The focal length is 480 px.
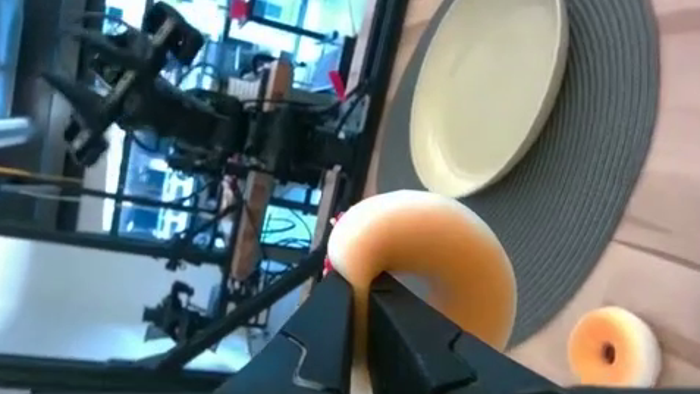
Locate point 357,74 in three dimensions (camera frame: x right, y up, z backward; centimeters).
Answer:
(0.9, 17.9, -70.9)

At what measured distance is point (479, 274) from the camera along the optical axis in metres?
0.111

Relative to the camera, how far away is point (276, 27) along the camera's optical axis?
3963mm

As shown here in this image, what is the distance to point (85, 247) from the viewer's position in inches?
80.48

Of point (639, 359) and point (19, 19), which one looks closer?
point (639, 359)

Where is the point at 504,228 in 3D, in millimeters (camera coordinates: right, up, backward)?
(117, -24, -372)

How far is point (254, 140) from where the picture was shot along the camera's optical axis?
0.602 metres

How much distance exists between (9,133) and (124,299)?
137.9 centimetres

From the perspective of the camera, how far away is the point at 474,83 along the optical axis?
0.432m

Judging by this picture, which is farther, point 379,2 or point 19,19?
point 19,19

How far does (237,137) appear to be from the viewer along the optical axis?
23.72 inches

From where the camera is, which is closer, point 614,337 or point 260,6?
point 614,337

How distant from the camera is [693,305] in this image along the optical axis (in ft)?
0.774

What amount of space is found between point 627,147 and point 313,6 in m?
4.045

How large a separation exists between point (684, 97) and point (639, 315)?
116 millimetres

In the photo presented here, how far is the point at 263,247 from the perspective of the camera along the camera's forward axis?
161.8 centimetres

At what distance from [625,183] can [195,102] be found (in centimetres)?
43.4
